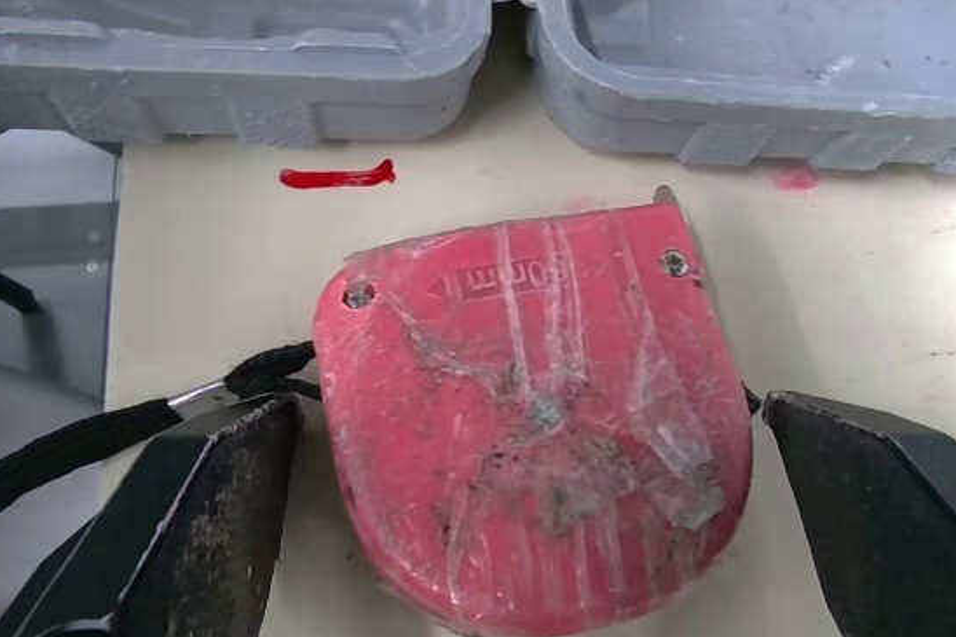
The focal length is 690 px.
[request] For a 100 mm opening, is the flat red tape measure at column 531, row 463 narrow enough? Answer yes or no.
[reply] yes
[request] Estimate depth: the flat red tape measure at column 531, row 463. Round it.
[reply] 3 in.
